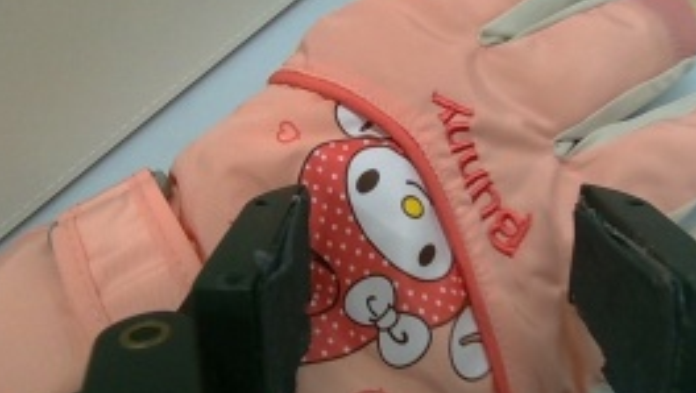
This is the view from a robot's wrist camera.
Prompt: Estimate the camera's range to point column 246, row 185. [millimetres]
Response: ~102 millimeters

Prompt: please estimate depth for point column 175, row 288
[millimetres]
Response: ~91 millimeters

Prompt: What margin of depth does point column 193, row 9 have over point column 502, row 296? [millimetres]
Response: ~74 millimeters

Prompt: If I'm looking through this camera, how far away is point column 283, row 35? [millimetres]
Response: ~197 millimeters

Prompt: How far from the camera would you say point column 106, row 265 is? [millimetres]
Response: ~106 millimeters

